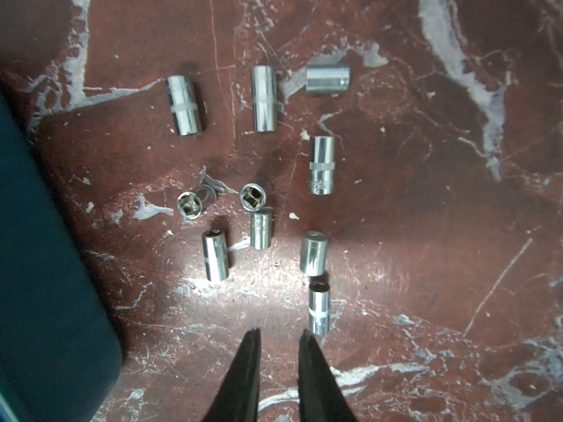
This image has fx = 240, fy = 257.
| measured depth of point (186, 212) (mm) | 117 |
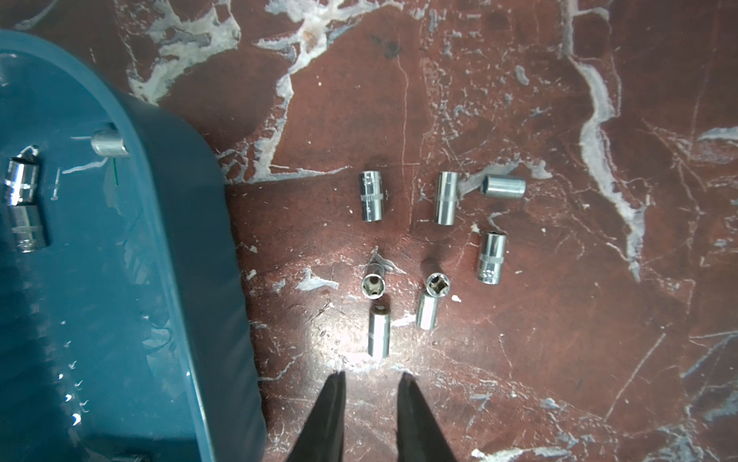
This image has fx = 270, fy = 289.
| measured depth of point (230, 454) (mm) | 125 |
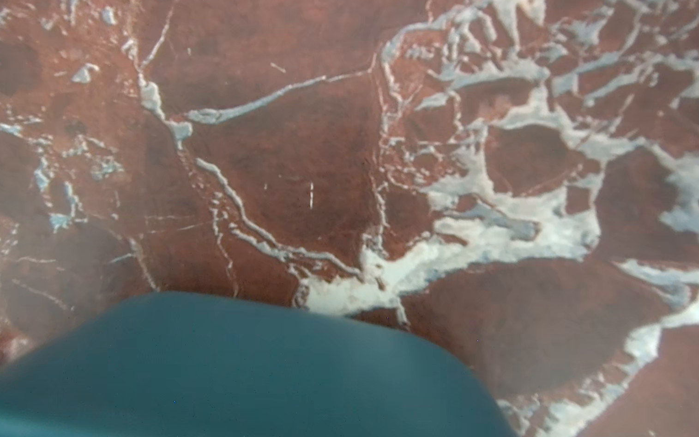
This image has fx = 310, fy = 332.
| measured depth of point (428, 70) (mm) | 92 |
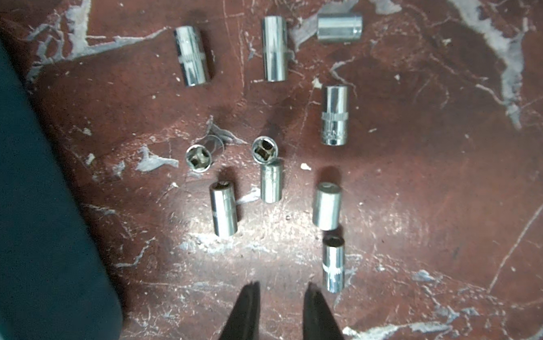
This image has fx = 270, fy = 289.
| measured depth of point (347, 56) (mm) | 123 |
